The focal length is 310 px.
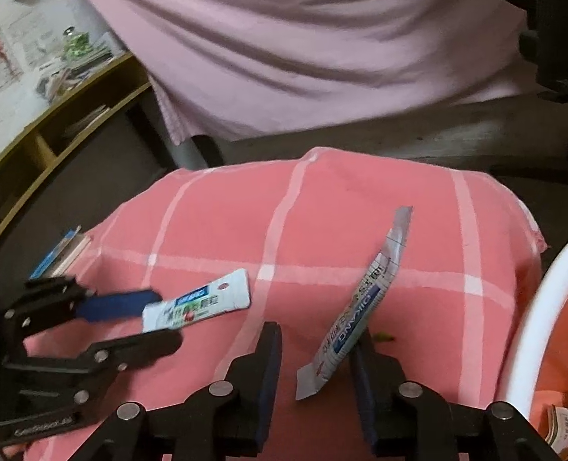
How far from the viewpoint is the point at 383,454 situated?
0.199 ft

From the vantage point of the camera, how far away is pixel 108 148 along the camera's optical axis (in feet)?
3.783

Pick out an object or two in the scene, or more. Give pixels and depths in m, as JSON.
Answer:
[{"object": "pink shirt", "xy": [313, 26], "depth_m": 0.696}, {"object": "small green scrap", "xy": [383, 337], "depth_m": 0.116}]

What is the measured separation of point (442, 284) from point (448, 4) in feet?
2.558

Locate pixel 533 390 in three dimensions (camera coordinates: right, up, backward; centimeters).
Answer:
(9.8, -6.2, -8.0)

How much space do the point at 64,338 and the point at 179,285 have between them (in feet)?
0.417

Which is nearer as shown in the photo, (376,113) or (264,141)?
(376,113)

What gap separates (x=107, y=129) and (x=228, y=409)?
4.598 feet

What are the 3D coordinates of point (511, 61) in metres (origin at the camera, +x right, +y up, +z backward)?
(0.561, 0.449, -0.538)

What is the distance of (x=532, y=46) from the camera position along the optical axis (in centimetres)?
31.1

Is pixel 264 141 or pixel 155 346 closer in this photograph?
pixel 155 346

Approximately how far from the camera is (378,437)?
0.060 meters

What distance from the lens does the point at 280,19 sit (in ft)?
2.318

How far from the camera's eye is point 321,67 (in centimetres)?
76.8

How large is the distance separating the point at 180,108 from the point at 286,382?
1.070 metres

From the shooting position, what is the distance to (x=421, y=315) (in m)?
0.116

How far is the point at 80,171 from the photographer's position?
104.8 cm

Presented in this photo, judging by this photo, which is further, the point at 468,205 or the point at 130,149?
the point at 130,149
